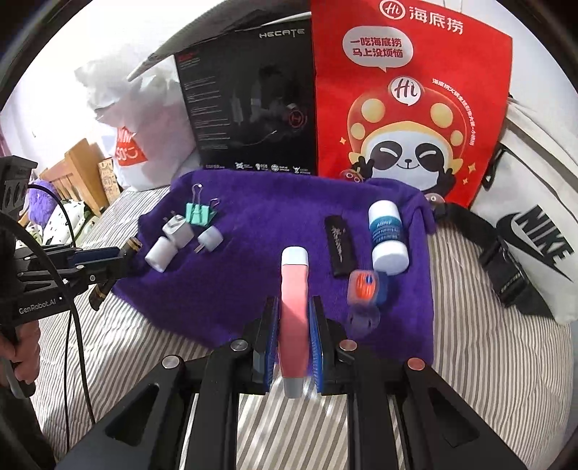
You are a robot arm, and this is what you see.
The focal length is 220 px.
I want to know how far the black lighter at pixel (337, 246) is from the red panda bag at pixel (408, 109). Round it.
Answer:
7 in.
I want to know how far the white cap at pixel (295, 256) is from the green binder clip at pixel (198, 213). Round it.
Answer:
7 in.
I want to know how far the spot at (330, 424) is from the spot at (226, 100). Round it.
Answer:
15 in.
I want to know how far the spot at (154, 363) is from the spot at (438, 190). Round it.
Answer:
15 in.
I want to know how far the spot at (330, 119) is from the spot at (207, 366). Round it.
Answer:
10 in.
